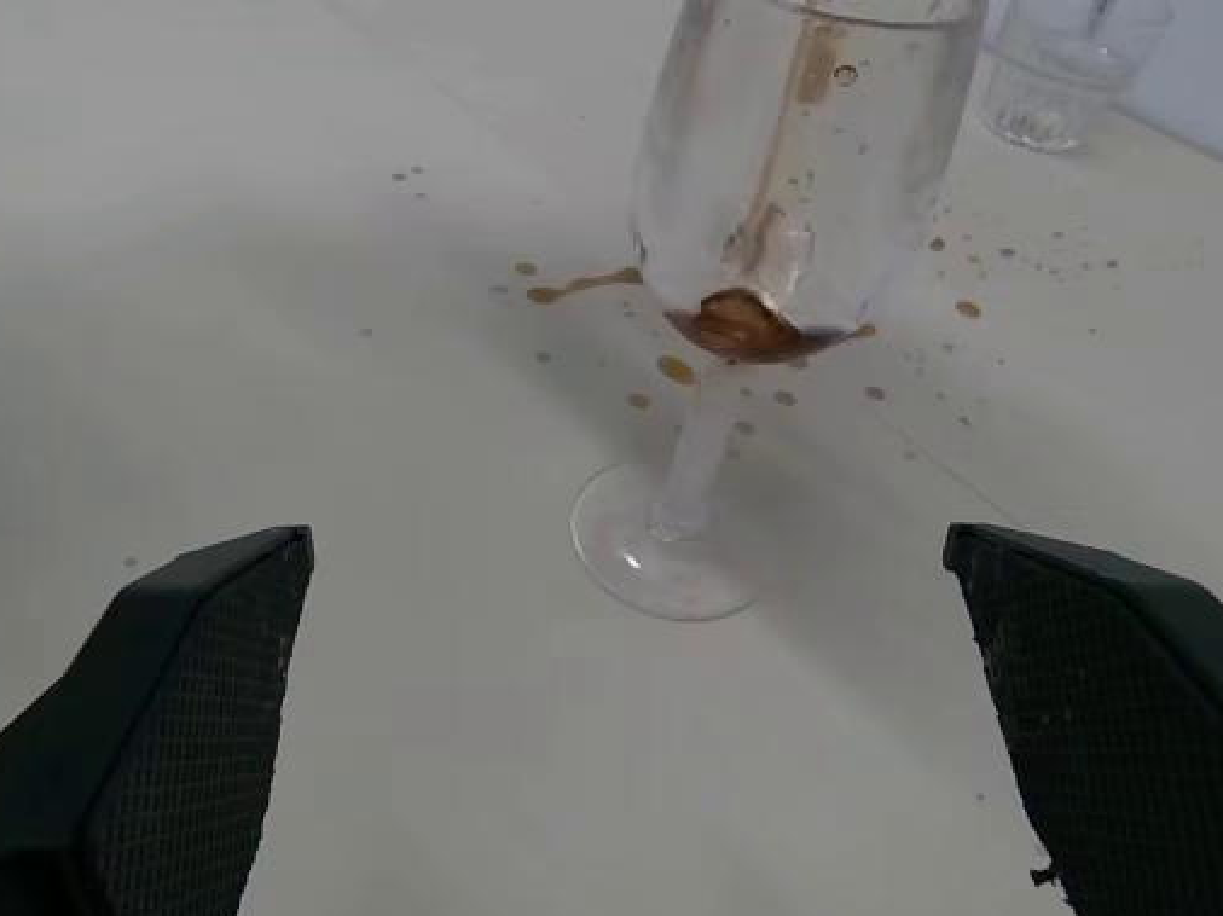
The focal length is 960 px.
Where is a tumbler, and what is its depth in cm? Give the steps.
Pixel: (1074, 59)
Edge pixels: (998, 30), (1123, 93)
Size in pixels = √((1123 - 998)² + (93 - 30)²) = 140 px
Physical size ≈ 7.8 cm
Distance from the camera = focal length × physical size / size in pixels = 960 × 7.8 / 140 = 53.5 cm
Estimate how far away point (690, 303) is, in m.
0.22
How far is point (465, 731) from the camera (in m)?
0.25
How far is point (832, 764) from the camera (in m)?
0.26
